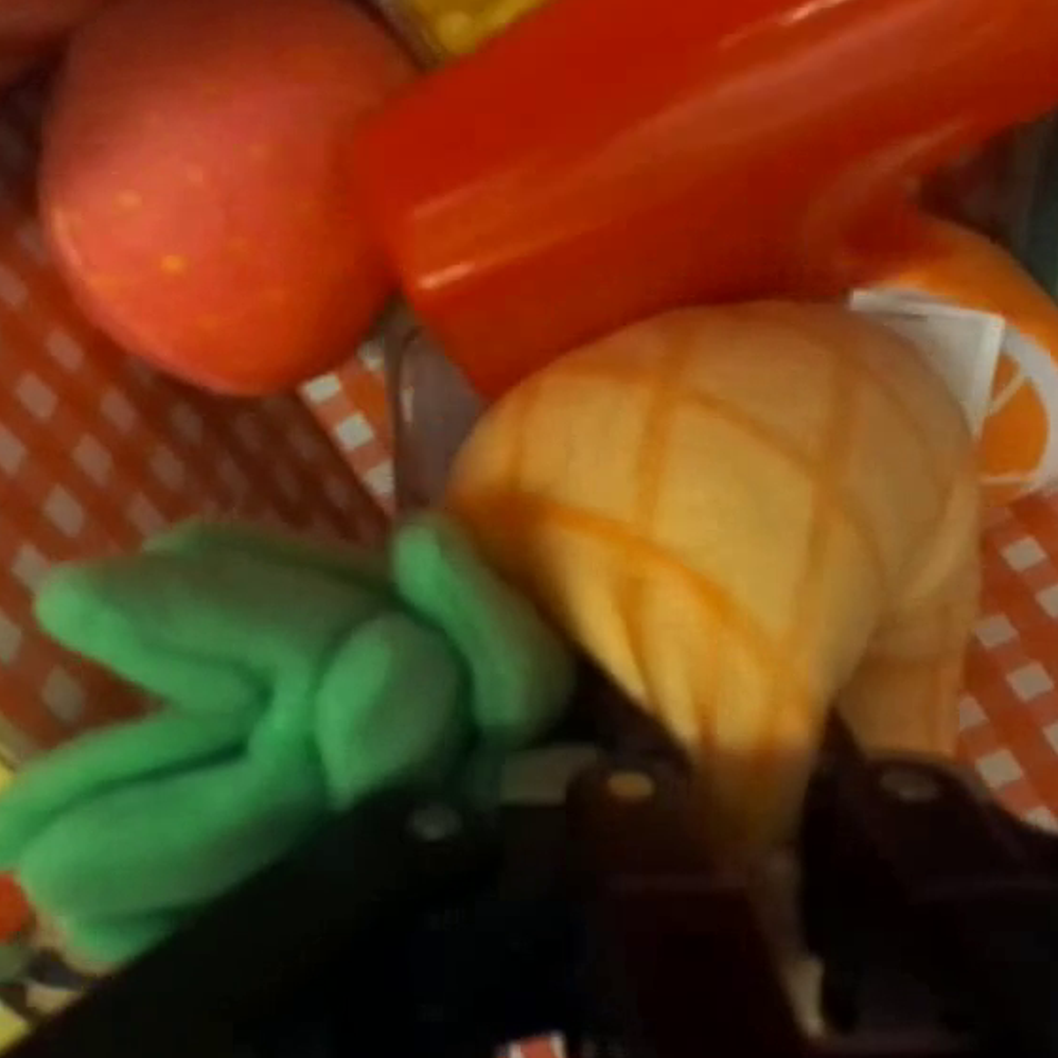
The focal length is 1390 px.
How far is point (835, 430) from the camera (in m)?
0.140
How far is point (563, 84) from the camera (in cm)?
15.4
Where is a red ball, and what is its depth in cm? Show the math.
Location: (226, 186)
Endpoints: (42, 156), (347, 191)
Size in the image = √((347 - 42)² + (191 - 156)²) = 307 px
Real size ≈ 3.6 cm
Depth = focal length · real size / size in the image = 1390 · 3.6 / 307 = 16.3 cm
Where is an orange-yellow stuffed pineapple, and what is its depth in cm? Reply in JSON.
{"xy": [754, 494], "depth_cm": 13.6}
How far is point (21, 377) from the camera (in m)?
0.167
